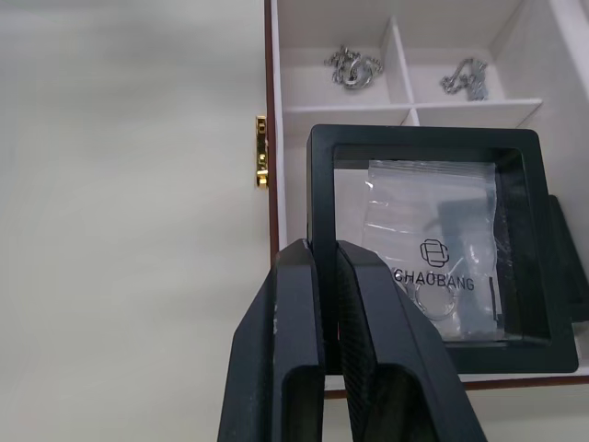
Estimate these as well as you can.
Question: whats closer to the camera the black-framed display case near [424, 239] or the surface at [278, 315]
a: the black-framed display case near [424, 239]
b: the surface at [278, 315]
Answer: b

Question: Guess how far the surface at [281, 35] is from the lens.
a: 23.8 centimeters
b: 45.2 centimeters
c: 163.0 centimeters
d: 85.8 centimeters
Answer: a

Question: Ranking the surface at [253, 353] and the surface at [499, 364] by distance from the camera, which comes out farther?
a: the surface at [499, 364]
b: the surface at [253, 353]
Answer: a

